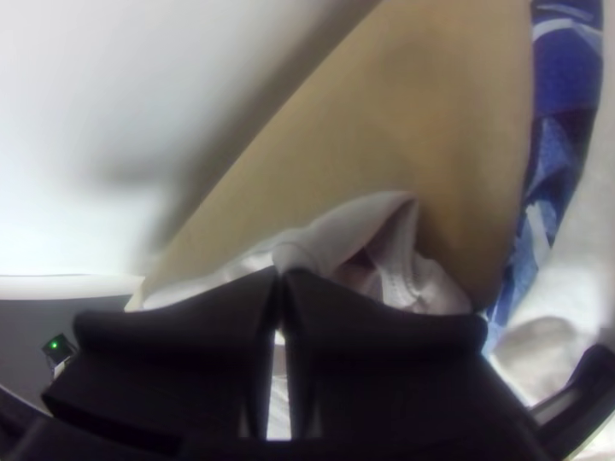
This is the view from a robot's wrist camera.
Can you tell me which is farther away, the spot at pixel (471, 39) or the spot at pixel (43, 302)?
the spot at pixel (43, 302)
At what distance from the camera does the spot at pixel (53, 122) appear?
about 282 mm
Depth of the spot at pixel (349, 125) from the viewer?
about 165 mm
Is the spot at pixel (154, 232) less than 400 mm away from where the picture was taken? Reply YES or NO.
NO
